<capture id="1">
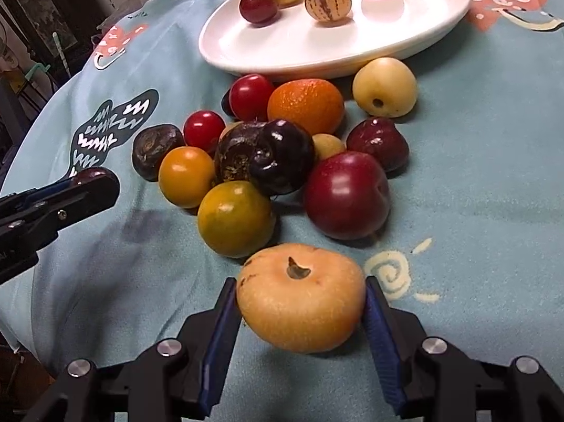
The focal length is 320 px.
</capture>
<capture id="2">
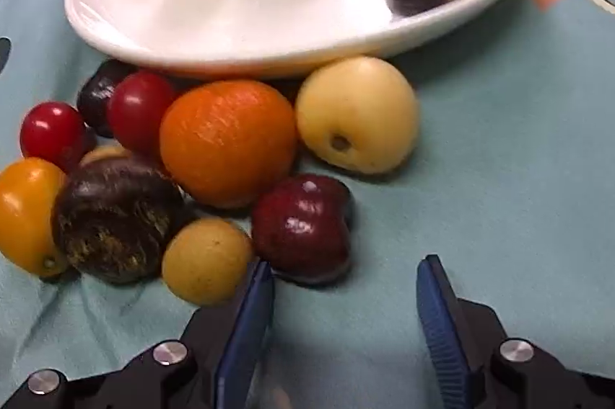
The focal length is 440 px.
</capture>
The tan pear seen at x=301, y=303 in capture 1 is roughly 0.043 m across.
